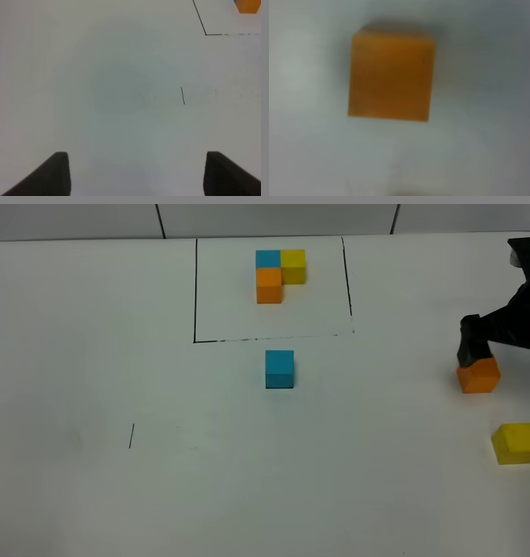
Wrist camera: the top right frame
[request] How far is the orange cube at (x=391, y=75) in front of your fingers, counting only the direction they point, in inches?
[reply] 2.0 inches
